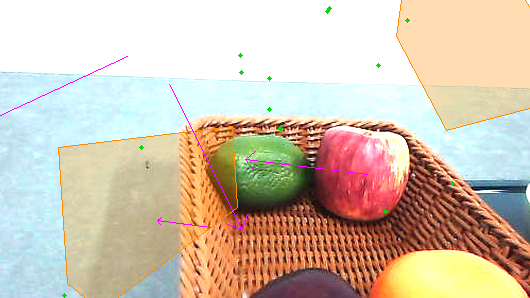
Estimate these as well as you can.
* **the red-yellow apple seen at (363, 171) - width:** 68mm
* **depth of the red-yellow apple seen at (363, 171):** 344mm
